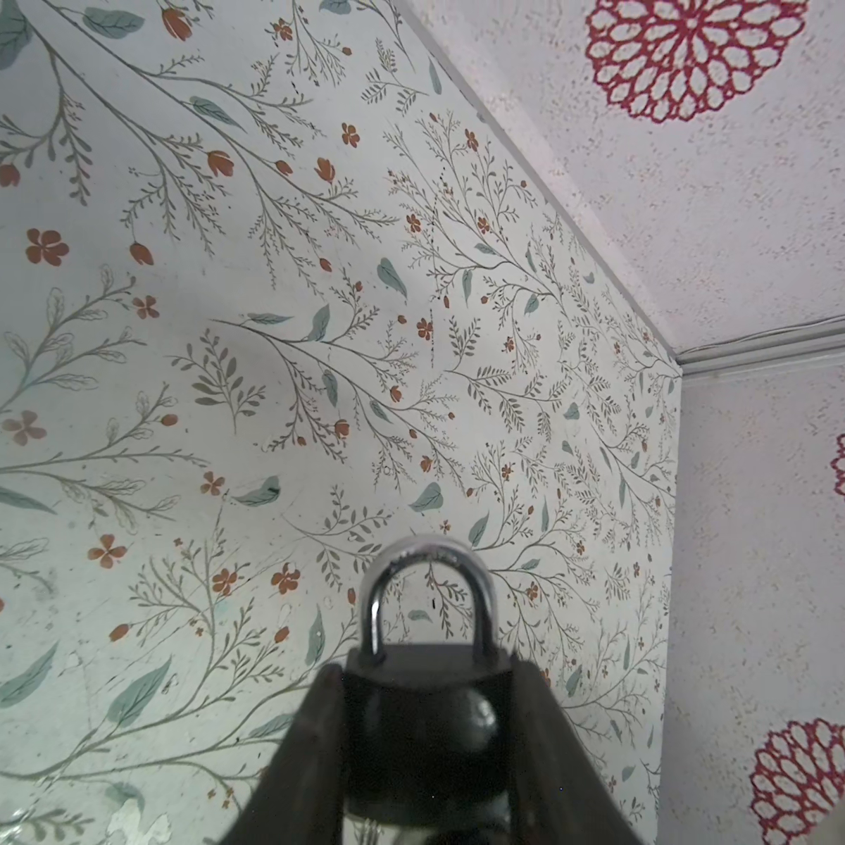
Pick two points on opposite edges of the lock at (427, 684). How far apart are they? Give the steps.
Actual span ≈ 3.0 cm
Opposite edges: (343, 684), (510, 684)
Span in the image = 510 - 343 = 167 px
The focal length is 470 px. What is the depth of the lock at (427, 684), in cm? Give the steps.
Distance = focal length · actual span / span in the image = 470 · 3.0 / 167 = 8.4 cm
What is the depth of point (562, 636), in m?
0.459
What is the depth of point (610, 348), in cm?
59.0
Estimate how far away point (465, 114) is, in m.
0.445
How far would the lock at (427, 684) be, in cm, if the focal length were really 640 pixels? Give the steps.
Distance = focal length · actual span / span in the image = 640 · 3.0 / 167 = 11.5 cm
